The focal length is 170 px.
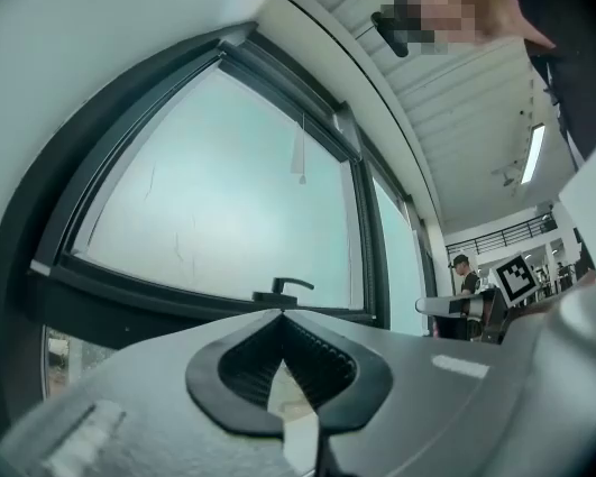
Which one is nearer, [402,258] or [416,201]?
[402,258]

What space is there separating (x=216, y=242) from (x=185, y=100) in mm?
404

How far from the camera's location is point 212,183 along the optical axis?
33.7 centimetres

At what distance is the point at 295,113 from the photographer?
1.958 ft

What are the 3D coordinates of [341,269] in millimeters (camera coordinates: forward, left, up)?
(629, -164, -118)

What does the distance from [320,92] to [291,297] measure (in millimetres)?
1396

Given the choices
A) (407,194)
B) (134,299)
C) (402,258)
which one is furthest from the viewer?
(407,194)

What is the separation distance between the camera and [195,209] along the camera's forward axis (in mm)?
301

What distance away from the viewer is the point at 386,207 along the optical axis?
129.6 cm

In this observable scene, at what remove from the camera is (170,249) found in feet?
0.829

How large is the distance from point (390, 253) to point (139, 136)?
1305mm

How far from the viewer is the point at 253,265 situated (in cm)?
36.8

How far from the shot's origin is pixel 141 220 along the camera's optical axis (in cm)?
22.4

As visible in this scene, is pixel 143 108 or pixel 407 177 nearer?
pixel 143 108

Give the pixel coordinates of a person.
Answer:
(466, 273)

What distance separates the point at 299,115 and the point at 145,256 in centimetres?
71.8

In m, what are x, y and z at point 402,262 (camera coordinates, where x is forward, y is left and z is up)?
(1.299, -0.854, -0.199)

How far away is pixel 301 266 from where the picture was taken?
1.561 ft
